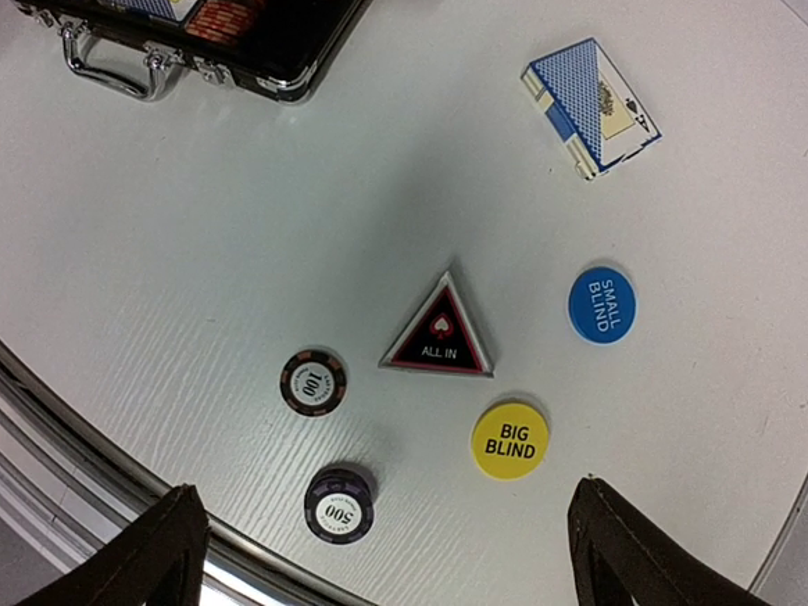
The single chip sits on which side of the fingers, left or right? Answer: left
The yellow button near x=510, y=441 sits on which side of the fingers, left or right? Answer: right
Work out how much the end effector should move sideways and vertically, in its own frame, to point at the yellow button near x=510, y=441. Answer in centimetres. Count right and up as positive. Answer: (7.8, -12.9)
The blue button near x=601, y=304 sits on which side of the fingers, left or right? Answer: right
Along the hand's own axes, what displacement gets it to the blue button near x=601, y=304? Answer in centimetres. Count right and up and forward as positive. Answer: (14.3, -6.0, 19.2)
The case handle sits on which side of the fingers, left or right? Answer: left
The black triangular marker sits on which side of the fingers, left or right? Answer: right
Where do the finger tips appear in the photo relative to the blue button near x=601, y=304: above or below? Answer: below
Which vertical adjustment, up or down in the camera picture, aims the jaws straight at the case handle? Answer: up
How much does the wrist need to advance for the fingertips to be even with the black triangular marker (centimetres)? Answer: 17.8
